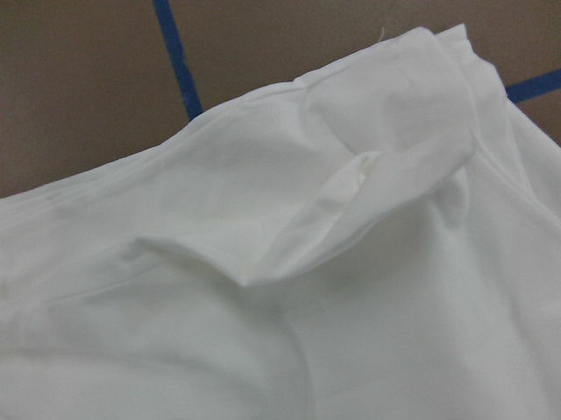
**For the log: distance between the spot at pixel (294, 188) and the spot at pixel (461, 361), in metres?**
0.124 m

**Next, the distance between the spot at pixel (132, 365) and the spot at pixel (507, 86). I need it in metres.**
0.252 m

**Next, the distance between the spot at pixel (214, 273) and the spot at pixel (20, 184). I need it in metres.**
0.149 m

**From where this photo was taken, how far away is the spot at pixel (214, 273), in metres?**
0.222 m

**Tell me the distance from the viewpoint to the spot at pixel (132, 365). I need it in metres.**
0.227 m

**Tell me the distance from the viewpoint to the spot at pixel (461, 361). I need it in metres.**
0.204 m

